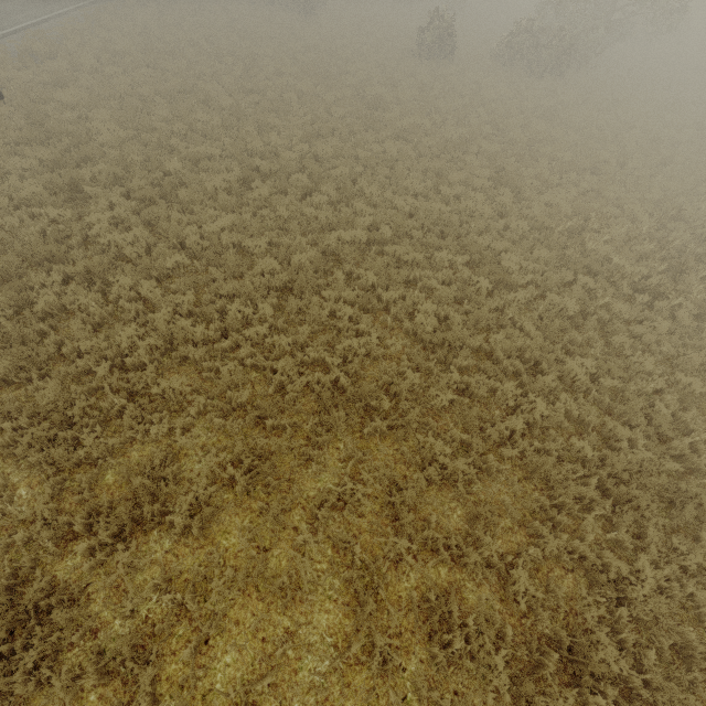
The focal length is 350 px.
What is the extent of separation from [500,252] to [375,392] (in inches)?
270

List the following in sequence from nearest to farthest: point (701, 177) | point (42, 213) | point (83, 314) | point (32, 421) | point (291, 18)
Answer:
1. point (32, 421)
2. point (83, 314)
3. point (42, 213)
4. point (701, 177)
5. point (291, 18)

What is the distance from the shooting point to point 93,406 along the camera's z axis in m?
6.38

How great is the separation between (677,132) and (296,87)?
21.6 metres

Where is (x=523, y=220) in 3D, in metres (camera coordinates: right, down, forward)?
(5.58, -4.35, 11.55)

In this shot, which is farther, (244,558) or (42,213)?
(42,213)

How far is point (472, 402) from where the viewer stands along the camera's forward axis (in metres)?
7.69

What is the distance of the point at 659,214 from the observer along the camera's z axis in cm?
1290

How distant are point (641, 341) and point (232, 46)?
26.1 m

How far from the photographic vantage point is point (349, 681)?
4695mm

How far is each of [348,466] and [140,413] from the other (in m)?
3.93

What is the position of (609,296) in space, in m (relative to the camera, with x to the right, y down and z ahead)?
(7.03, -1.56, 9.67)

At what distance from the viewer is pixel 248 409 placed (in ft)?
22.4

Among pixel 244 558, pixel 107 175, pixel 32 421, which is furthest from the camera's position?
pixel 107 175

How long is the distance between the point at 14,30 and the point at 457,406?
2984 centimetres

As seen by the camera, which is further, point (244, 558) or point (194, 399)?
point (194, 399)

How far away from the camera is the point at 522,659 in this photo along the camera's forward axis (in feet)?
16.5

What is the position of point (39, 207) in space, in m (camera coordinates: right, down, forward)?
(-8.75, -4.05, 9.84)

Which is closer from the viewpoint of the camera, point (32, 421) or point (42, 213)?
point (32, 421)

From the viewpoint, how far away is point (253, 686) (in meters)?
4.37

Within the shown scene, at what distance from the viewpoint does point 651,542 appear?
20.5ft

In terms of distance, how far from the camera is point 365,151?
45.9 feet

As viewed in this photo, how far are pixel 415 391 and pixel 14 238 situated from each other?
35.3ft
